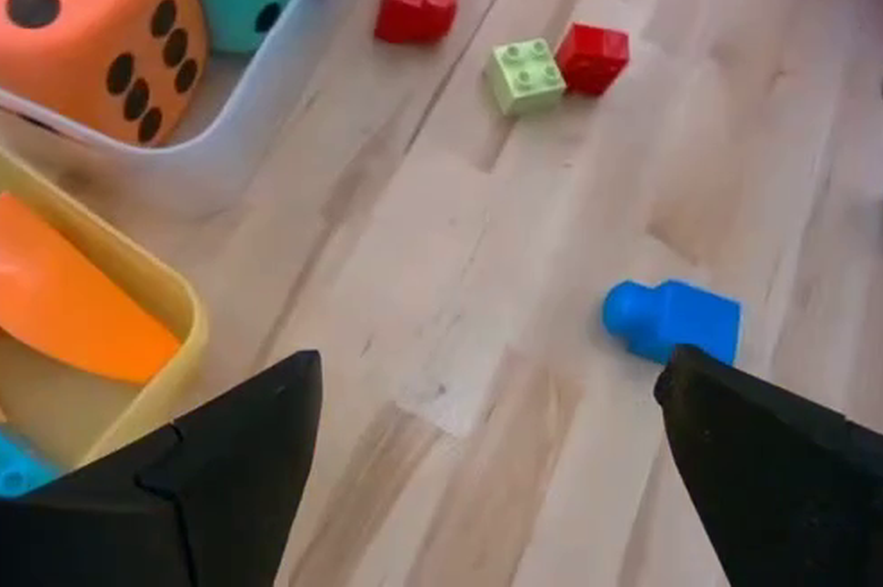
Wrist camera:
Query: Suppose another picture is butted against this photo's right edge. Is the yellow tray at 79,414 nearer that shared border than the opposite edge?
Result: No
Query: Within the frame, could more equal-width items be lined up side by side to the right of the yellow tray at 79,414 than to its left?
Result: Yes
